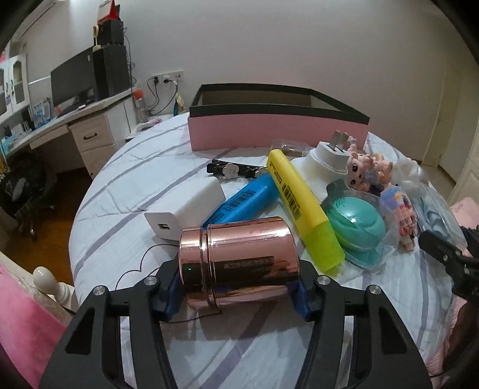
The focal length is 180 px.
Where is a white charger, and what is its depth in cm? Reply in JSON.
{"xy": [186, 215], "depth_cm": 11.0}
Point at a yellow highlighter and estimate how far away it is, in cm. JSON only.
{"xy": [302, 206], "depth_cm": 12.0}
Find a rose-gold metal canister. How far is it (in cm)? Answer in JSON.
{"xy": [239, 263], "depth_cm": 7.7}
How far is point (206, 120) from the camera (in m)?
0.209
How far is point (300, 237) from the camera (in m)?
0.125
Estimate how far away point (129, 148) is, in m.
0.240
